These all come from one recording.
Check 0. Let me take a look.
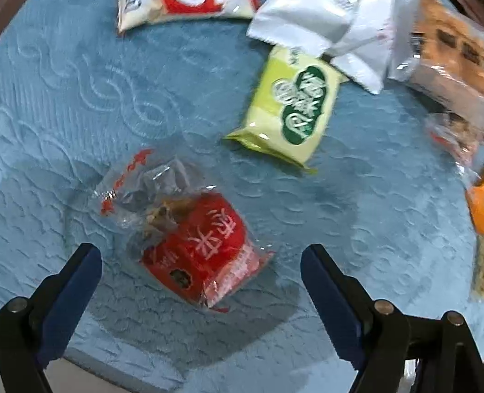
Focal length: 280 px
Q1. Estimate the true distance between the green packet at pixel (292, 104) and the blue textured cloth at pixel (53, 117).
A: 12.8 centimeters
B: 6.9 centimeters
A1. A

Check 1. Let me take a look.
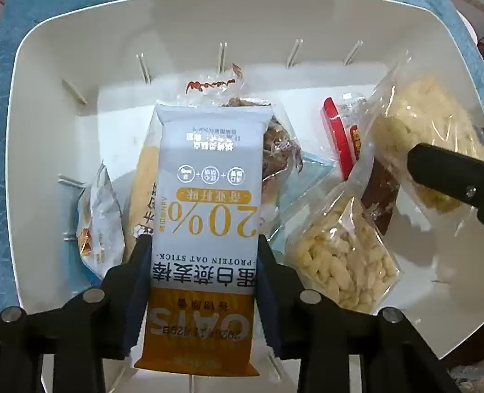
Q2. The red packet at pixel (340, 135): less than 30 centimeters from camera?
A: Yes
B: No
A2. A

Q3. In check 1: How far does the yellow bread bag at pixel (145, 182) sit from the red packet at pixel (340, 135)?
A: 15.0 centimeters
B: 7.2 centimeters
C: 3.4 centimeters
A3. A

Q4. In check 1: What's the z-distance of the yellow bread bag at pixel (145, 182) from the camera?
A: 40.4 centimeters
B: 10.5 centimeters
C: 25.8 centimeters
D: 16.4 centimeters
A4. D

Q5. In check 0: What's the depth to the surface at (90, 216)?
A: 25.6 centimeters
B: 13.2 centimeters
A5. B

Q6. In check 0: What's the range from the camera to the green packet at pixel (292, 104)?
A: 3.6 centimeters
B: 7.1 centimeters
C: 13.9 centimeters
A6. C

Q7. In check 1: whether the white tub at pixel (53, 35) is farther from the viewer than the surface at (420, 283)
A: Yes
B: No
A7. B

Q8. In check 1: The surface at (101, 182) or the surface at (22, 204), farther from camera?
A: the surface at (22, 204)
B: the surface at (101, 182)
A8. B

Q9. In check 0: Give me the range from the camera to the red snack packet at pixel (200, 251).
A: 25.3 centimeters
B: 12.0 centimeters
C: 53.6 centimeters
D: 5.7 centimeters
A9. B

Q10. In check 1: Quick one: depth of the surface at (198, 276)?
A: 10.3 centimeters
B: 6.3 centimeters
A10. A

